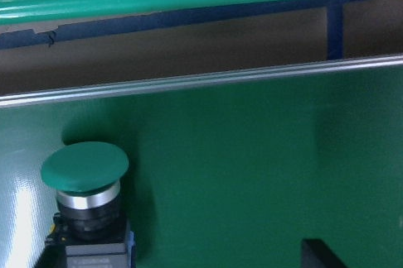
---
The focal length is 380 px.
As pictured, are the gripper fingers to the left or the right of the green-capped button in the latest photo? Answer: right
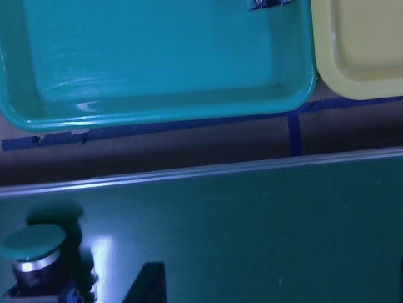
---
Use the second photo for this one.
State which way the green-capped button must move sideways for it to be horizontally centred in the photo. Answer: right
